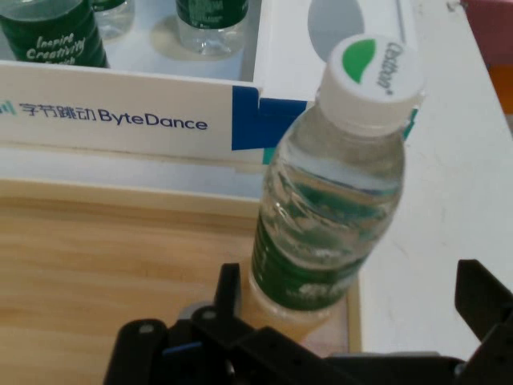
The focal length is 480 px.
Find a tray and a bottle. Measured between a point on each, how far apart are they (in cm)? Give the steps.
Tray: at (96, 264), depth ≈ 31.5 cm
Bottle: at (337, 208), depth ≈ 19.1 cm
Offset across the image ≈ 14.1 cm
Depth offset = 31.5 - 19.1 = 12.4 cm
Total distance = sqrt(offset across the image^2 + depth offset^2) = sqrt(14.1^2 + 12.4^2) = 18.8 cm
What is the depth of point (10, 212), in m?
0.332
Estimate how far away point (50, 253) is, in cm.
31.8
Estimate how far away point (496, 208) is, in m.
0.352
